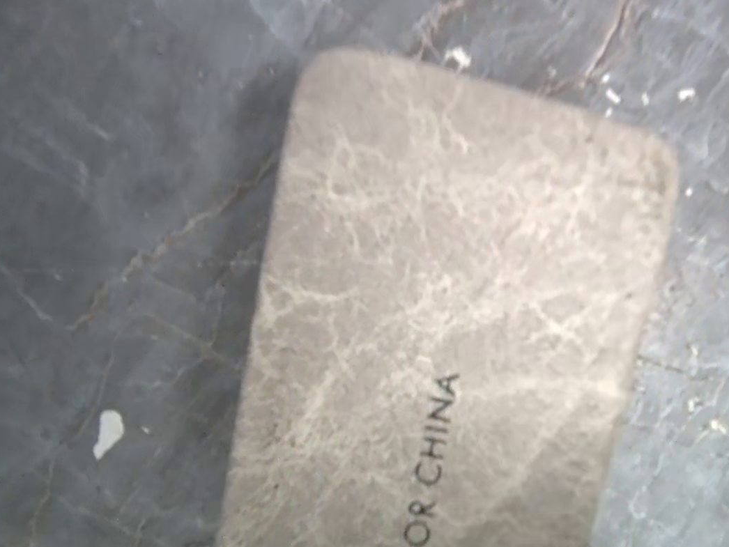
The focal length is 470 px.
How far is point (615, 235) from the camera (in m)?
0.08
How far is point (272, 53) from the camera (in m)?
0.10
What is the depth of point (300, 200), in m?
0.07
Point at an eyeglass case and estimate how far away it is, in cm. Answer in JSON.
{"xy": [457, 315], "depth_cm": 7.7}
